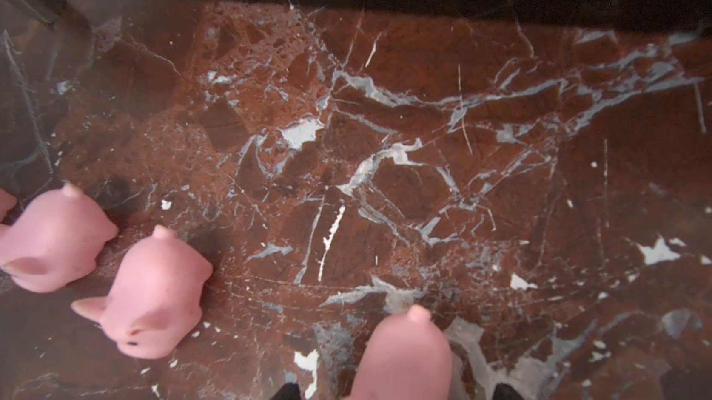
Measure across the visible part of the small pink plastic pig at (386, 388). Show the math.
Physical span: about 3.0 cm
Edges: (352, 386), (448, 394)
Span in the image = sqrt((448 - 352)^2 + (394 - 386)^2) = 96 px
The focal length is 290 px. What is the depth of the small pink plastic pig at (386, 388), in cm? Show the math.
Distance = focal length * physical span / span in the image = 290 * 3.0 / 96 = 9.1 cm
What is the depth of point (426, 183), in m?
0.126
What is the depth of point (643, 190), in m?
0.111
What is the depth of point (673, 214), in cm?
10.7
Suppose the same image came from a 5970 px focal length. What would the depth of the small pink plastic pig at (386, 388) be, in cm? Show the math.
Distance = focal length * physical span / span in the image = 5970 * 3.0 / 96 = 186.6 cm
